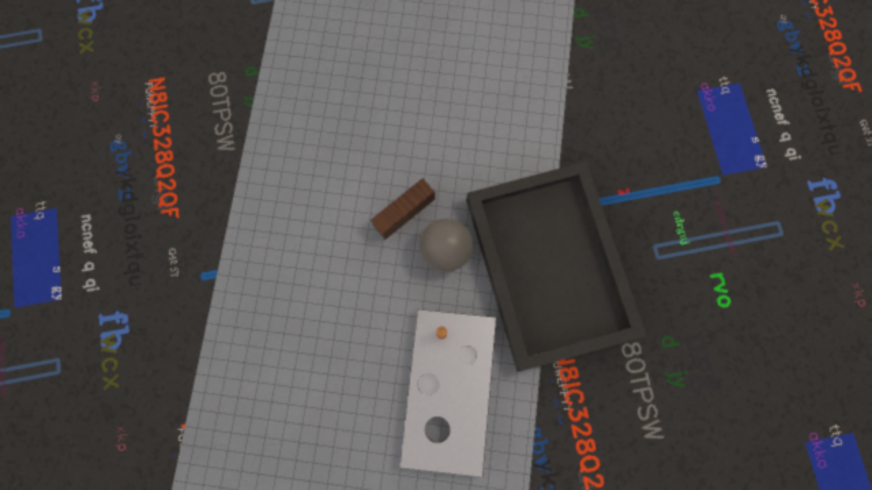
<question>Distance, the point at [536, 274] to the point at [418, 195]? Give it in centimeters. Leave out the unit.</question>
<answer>11</answer>
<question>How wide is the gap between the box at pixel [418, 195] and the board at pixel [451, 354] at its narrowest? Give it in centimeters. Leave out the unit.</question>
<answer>6</answer>
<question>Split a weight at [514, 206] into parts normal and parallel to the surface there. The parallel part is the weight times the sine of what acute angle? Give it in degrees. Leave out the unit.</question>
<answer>0</answer>
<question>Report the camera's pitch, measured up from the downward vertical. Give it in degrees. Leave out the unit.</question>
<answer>12</answer>
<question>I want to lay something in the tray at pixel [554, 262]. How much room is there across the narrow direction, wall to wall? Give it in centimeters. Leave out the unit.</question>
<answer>8</answer>
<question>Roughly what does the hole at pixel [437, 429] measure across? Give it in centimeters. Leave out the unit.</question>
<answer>2</answer>
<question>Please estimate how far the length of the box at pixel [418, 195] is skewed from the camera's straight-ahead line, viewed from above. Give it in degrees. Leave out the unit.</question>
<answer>53</answer>
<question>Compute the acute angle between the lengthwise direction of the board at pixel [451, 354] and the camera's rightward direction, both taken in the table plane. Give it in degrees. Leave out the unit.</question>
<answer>84</answer>
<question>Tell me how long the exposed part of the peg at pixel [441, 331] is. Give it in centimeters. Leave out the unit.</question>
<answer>2</answer>
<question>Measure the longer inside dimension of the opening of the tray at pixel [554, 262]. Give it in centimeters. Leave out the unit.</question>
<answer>12</answer>
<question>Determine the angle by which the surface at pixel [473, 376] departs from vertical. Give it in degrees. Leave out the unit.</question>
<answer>90</answer>
